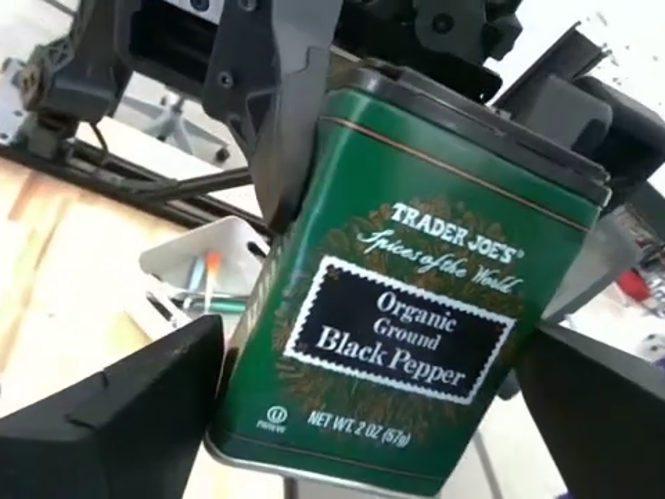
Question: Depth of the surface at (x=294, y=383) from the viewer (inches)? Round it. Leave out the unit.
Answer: 3

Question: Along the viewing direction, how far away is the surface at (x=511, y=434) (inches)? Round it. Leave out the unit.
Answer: 95

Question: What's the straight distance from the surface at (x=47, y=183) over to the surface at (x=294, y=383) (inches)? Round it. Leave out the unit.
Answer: 24

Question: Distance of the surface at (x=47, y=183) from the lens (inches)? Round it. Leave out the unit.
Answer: 23

